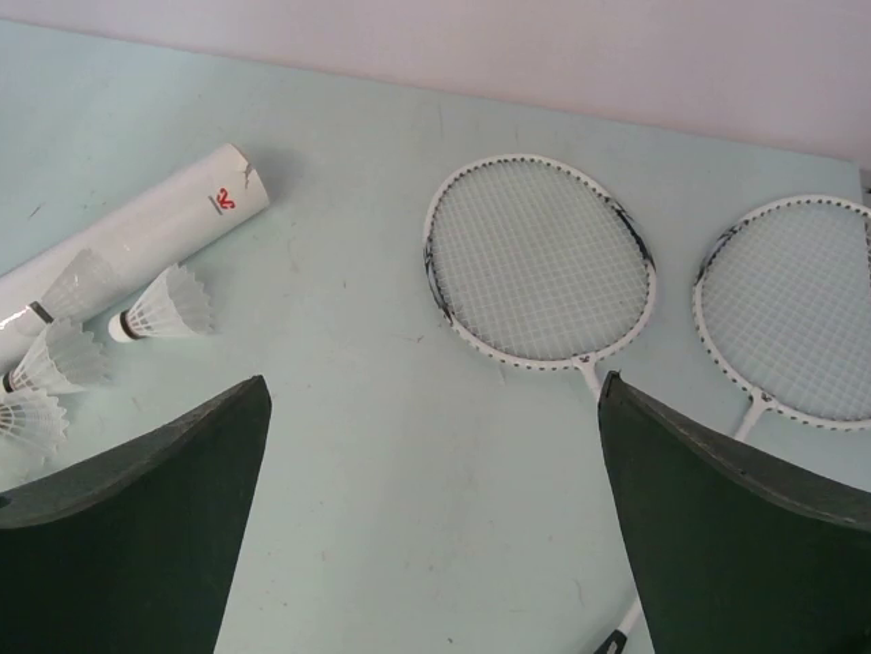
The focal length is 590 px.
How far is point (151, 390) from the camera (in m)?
0.478
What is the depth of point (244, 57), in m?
0.690
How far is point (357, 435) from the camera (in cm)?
45.4
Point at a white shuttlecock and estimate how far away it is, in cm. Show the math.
Pixel: (170, 314)
Opposite edges: (156, 278), (161, 336)
Apparent size = sqrt((161 - 156)**2 + (336 - 278)**2) = 58 px
Actual size ~ 4.8 cm
Distance = focal length * actual size / apparent size = 590 * 4.8 / 58 = 48.8 cm
